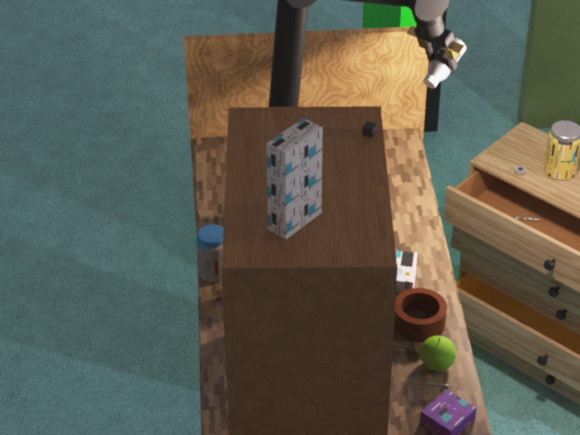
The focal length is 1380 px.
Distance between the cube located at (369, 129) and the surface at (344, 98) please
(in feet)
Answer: 2.9 ft.
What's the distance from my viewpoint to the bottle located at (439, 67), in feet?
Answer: 9.5 ft.
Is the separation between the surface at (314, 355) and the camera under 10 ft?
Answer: Yes.
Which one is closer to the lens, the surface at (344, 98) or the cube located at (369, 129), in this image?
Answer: The cube located at (369, 129).
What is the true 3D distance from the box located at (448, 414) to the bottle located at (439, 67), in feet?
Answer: 2.5 ft.
